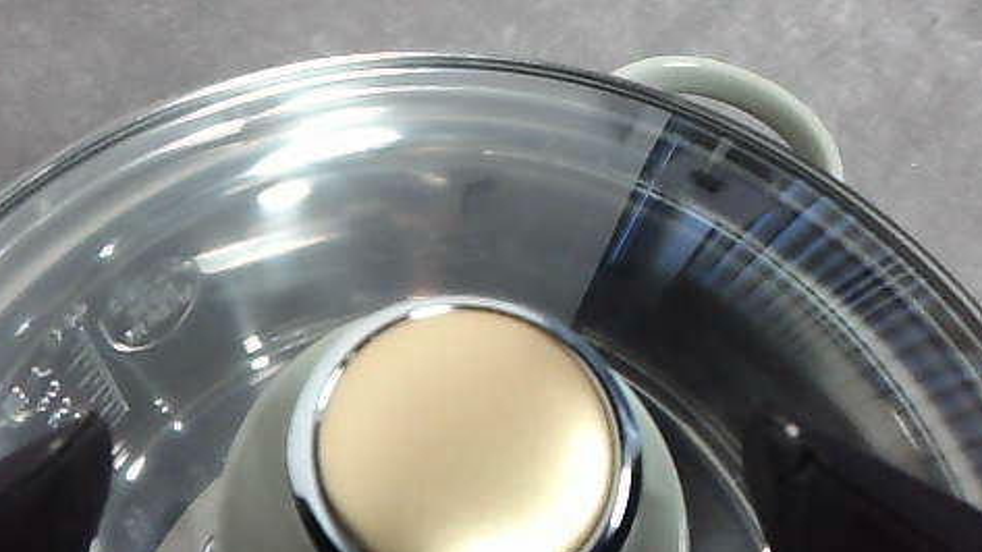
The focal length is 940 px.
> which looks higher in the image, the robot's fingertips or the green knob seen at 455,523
The robot's fingertips.
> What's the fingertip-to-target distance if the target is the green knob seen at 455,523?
1.5cm.
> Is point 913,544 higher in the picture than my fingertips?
No.
